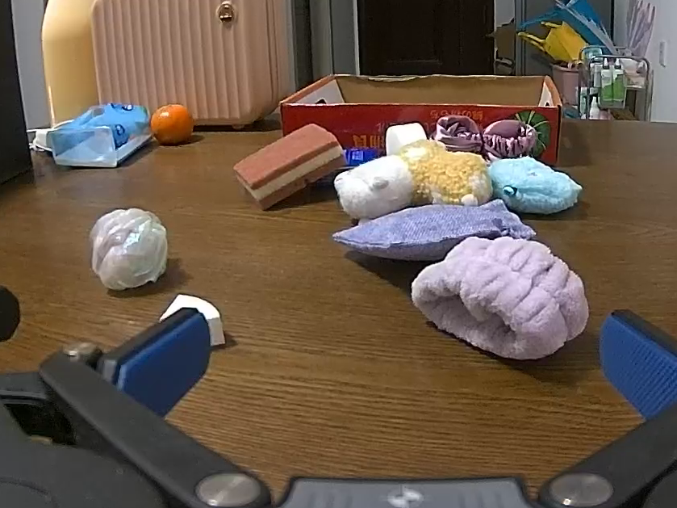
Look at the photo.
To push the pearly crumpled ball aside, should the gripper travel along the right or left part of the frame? left
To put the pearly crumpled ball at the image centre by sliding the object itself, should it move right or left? right
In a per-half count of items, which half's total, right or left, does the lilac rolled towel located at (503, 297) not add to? left
